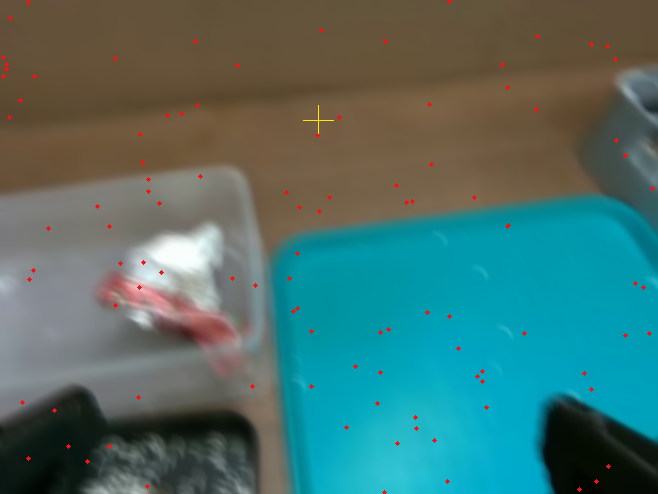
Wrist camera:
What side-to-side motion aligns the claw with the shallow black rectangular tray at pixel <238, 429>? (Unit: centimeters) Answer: 7.2 left
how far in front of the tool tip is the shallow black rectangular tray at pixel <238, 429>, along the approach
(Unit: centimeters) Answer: 22.0
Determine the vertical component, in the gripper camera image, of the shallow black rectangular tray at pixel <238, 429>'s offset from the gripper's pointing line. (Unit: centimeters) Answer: 24.3 down
